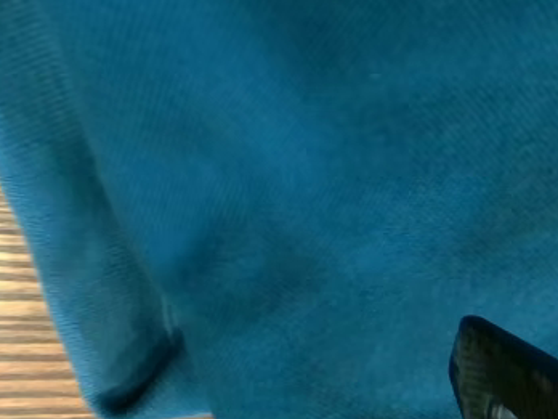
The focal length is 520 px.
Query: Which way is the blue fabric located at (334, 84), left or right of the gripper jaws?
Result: Right.
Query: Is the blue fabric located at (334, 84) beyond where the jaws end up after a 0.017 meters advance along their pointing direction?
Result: Yes.
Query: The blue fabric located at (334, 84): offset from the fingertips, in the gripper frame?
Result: Right 0.029 meters, up 0.037 meters, forward 0.038 meters.
